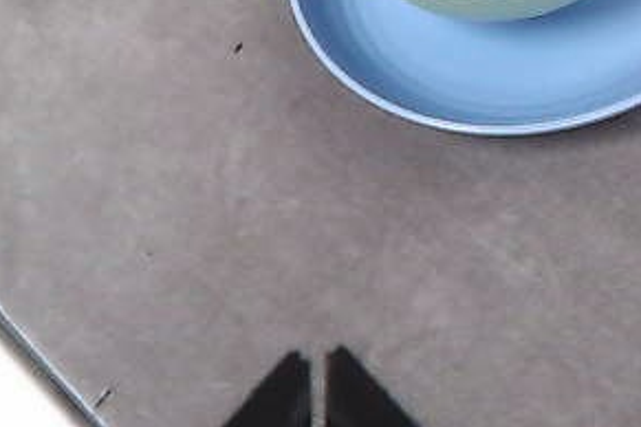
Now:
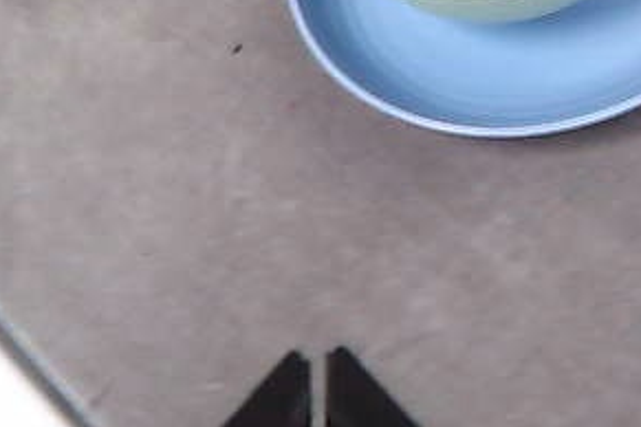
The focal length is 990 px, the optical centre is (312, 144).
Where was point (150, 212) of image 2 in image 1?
[153, 212]
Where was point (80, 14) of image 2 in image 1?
[81, 14]
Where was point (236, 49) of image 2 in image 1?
[237, 48]
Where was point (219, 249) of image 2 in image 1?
[222, 249]
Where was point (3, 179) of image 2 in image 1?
[5, 179]
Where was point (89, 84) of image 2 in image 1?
[91, 84]
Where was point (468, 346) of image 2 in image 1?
[472, 344]
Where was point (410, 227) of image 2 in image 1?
[414, 226]
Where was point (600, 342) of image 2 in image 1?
[604, 339]
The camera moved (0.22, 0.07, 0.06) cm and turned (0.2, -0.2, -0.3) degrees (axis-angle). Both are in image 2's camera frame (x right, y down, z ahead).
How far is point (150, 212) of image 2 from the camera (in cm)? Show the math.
In image 1: (153, 212)
Lens distortion: small
With the camera's turn undone = (153, 212) rotated by (-0.2, 0.2, 0.3) degrees = (156, 215)
Disparity in x = 156 − 150 = 6 px, too small to triangulate
Estimated depth ≈ 41.9 cm
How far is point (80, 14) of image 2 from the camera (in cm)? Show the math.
In image 1: (81, 14)
Lens distortion: small
With the camera's turn undone = (81, 14) rotated by (-0.2, 0.2, 0.3) degrees = (85, 16)
Disparity in x = 85 − 80 = 5 px, too small to triangulate
Estimated depth ≈ 48.1 cm
